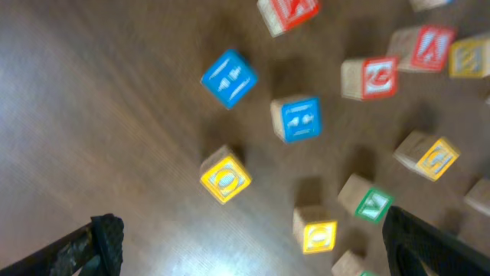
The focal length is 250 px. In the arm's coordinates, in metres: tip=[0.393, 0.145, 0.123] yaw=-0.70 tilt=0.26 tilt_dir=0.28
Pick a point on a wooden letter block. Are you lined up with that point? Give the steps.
Wooden letter block: at (314, 230)
Spot straight below the gripper: (222, 140)
Offset right in the image ≈ 0.081 m
Offset up in the image ≈ -0.079 m
Image right, in the arm's axes = (cos(yaw), sin(yaw)) = (cos(-0.70), sin(-0.70)) = (0.765, -0.644)
Image up, in the arm's axes = (-sin(yaw), cos(yaw)) = (0.644, 0.765)
Move = offset right · image right + offset up · image up = 0.081 · (0.765, -0.644) + (-0.079) · (0.644, 0.765) = (0.011, -0.113) m
Goal = tip + move = (0.393, 0.145) + (0.011, -0.113) = (0.404, 0.032) m
Length of the move = √(0.011² + (-0.113)²) = 0.114 m
Lined up (within 0.02 m)? 0.114 ≥ 0.02, so no
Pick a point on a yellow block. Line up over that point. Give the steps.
Yellow block: at (441, 156)
Spot straight below the gripper: (222, 140)
Offset right in the image ≈ 0.196 m
Offset up in the image ≈ -0.010 m
Image right, in the arm's axes = (cos(yaw), sin(yaw)) = (cos(-0.70), sin(-0.70)) = (0.765, -0.644)
Image up, in the arm's axes = (-sin(yaw), cos(yaw)) = (0.644, 0.765)
Move = offset right · image right + offset up · image up = 0.196 · (0.765, -0.644) + (-0.010) · (0.644, 0.765) = (0.144, -0.134) m
Goal = tip + move = (0.393, 0.145) + (0.144, -0.134) = (0.537, 0.011) m
Length of the move = √(0.144² + (-0.134)²) = 0.197 m
Lined up to begin with (within 0.02 m)? 0.197 ≥ 0.02, so no
